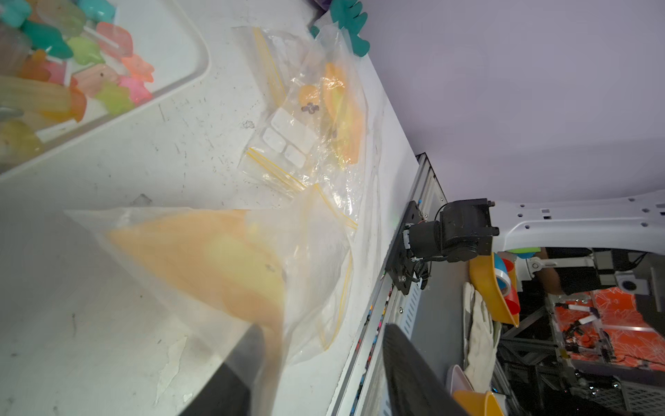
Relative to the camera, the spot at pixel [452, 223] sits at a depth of 38.0 cm.
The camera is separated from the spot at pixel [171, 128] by 20.4 cm.
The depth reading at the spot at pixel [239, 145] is 24.9 cm.
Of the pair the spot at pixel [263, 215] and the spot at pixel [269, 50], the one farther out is the spot at pixel [269, 50].
